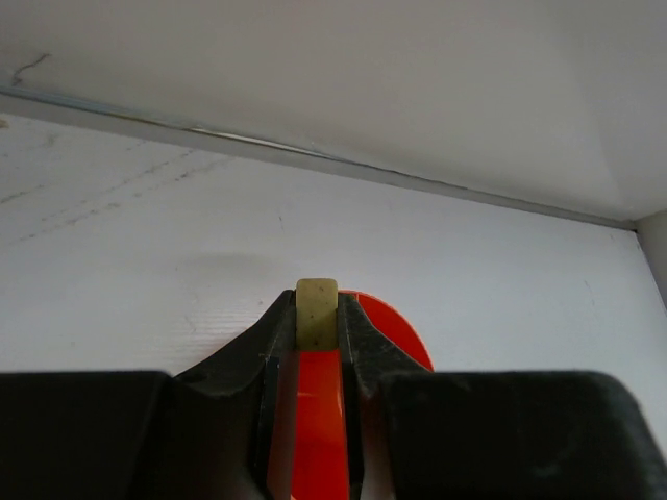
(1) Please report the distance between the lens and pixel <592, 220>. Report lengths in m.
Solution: 0.764
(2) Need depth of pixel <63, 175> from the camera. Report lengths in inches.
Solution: 12.3
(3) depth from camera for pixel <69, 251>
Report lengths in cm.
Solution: 29.7
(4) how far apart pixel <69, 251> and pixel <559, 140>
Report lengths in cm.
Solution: 53.2
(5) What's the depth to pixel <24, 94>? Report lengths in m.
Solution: 0.326
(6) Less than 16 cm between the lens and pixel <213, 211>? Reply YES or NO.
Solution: NO.
